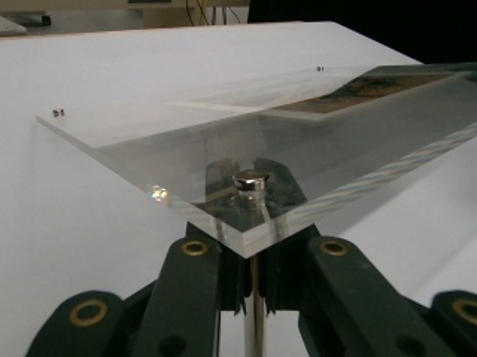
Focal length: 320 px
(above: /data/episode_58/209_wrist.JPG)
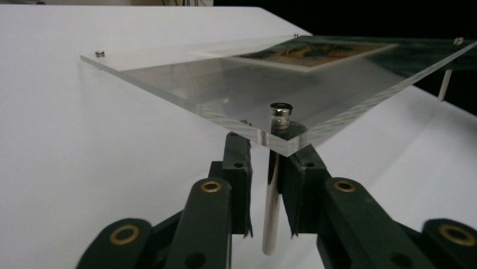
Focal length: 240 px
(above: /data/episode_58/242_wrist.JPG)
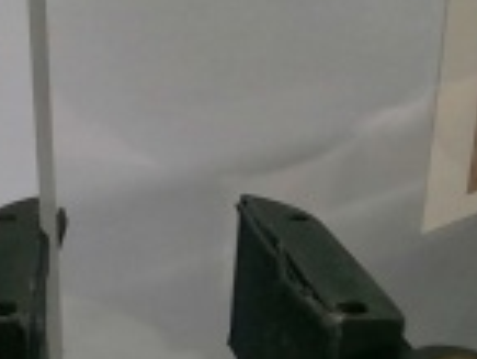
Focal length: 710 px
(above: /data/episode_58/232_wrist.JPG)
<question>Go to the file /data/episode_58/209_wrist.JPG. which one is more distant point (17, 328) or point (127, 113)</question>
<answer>Point (127, 113) is the farther one.</answer>
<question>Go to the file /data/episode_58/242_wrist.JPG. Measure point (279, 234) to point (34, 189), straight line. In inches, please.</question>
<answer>Roughly 5.2 inches in a straight line.</answer>
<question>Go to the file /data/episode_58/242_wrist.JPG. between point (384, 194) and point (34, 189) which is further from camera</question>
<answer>Point (384, 194), it's more distant.</answer>
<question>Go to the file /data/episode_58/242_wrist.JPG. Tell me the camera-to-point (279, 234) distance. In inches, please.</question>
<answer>That's 5.2 inches.</answer>
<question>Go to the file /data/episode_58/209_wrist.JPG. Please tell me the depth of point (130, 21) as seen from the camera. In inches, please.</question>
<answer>79.0 inches.</answer>
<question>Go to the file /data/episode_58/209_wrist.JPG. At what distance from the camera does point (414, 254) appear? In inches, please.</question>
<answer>8.4 inches or so.</answer>
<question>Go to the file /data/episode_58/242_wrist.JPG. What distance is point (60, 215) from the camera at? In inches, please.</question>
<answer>Somewhere near 4.7 inches.</answer>
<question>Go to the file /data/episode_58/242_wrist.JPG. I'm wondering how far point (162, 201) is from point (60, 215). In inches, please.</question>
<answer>Around 1.9 inches, point to point.</answer>
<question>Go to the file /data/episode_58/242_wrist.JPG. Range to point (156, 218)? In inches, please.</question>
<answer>5.1 inches, roughly.</answer>
